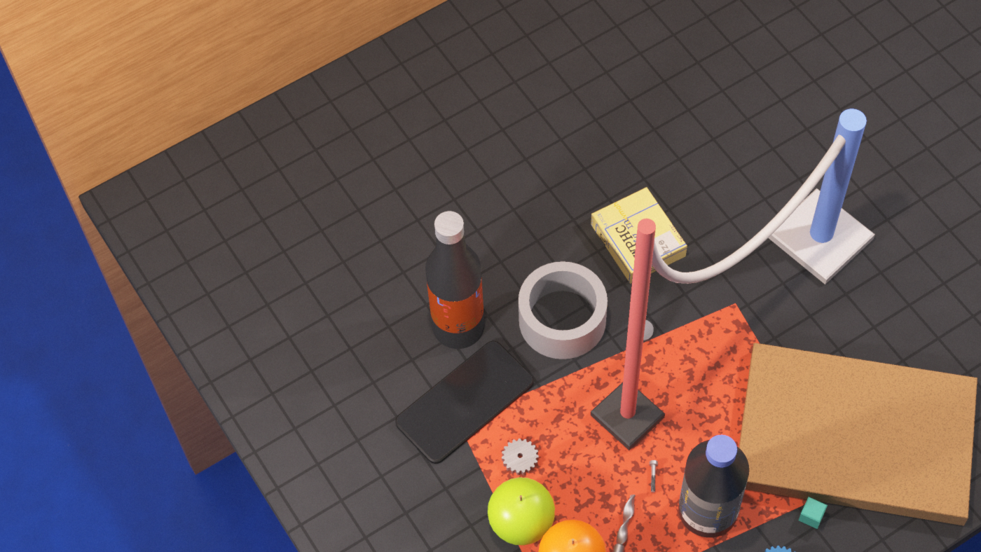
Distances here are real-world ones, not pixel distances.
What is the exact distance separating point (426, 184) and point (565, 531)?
49.6 centimetres

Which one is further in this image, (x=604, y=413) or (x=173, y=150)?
(x=173, y=150)

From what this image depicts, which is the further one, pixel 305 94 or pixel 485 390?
pixel 305 94

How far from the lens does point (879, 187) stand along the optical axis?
2.093m

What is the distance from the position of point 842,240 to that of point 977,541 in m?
0.948

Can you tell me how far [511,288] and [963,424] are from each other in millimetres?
529

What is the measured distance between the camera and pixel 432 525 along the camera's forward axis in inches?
74.90

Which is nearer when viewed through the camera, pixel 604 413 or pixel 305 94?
pixel 604 413

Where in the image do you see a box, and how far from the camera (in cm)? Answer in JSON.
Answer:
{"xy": [859, 433], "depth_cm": 191.6}

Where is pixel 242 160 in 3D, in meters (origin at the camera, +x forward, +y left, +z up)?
(2.136, 0.302, 0.141)

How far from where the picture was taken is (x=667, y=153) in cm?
212.4

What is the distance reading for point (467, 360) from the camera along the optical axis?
198.8cm

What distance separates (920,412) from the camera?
1926mm

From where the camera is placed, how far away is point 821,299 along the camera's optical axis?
79.64 inches

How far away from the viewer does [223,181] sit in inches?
83.55

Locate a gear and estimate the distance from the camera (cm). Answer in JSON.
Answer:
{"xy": [518, 451], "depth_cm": 193.2}

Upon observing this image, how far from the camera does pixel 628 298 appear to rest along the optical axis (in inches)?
79.94

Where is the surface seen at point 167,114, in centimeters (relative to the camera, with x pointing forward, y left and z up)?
(209.5, 38.6, 19.3)

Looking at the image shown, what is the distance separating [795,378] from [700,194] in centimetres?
27.1
